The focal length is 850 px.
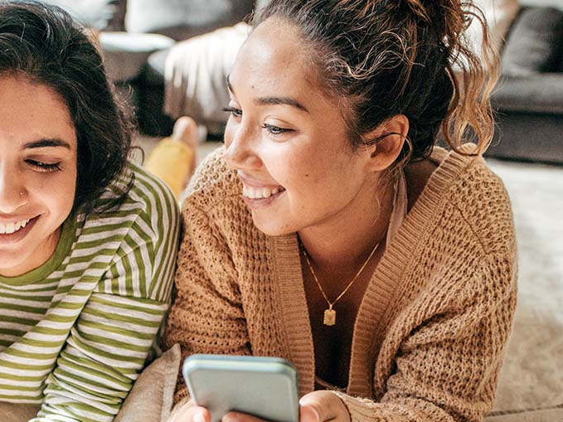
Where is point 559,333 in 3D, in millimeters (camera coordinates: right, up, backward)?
(608, -270, -1893)

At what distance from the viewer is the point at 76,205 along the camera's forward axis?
1.01 meters

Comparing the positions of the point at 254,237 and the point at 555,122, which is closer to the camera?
the point at 254,237

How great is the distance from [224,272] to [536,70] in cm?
298

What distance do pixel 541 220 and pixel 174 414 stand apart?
6.68 feet

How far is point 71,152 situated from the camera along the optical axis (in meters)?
0.93

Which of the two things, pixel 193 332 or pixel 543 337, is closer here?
pixel 193 332

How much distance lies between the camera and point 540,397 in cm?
159

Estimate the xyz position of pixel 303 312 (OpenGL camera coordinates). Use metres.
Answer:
(0.03, -0.13, -1.08)

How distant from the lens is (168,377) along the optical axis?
41.0 inches

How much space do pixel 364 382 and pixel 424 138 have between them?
32 cm

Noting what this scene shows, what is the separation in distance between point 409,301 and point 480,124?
227 mm

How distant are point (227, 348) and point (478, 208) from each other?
0.36m

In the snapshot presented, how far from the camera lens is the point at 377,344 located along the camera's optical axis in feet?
3.55

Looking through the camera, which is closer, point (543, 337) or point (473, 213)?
point (473, 213)

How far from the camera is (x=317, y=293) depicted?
1.17 metres

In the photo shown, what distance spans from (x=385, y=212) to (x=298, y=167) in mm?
226

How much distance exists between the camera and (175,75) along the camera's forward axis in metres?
3.38

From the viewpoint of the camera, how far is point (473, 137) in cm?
262

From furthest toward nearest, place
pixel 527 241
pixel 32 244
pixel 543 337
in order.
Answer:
pixel 527 241
pixel 543 337
pixel 32 244

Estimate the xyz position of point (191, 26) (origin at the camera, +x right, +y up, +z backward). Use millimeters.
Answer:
(-422, 865, -3977)

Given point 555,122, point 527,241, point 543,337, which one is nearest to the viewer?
point 543,337

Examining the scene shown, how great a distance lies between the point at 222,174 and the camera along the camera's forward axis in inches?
42.2
